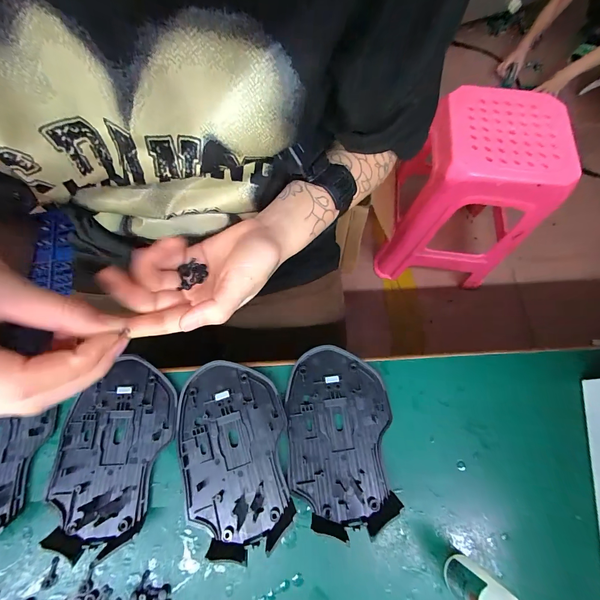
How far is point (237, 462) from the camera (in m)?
0.190
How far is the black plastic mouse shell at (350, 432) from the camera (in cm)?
19.9
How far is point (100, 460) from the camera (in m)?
0.187
